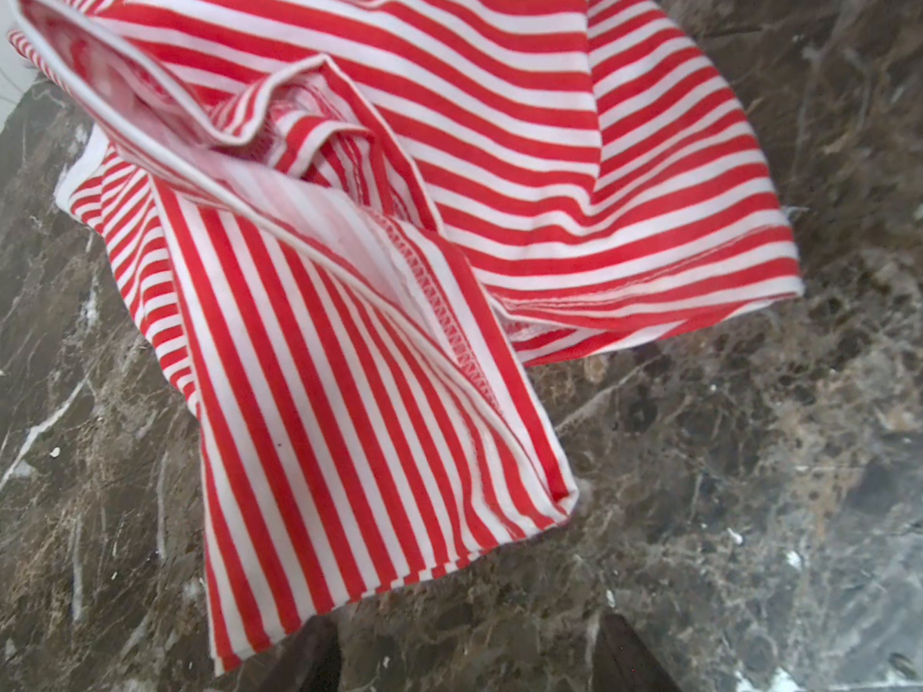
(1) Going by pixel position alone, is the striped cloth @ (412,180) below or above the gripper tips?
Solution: above
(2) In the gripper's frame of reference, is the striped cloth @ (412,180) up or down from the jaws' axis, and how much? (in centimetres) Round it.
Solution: up 8
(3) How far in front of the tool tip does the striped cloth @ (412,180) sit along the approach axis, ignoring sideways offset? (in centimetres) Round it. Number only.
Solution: 8
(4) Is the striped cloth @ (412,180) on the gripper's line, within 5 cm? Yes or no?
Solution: no
